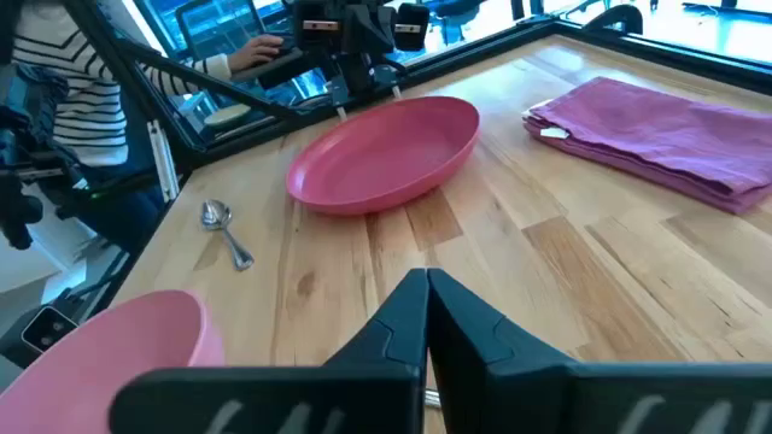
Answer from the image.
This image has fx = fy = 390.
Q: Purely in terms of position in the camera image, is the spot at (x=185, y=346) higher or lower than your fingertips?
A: Lower
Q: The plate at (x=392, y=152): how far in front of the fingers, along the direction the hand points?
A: 435mm
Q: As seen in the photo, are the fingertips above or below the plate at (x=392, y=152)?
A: Below
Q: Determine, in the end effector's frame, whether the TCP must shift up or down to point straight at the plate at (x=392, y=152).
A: Down
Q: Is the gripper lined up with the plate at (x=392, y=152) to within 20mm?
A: No
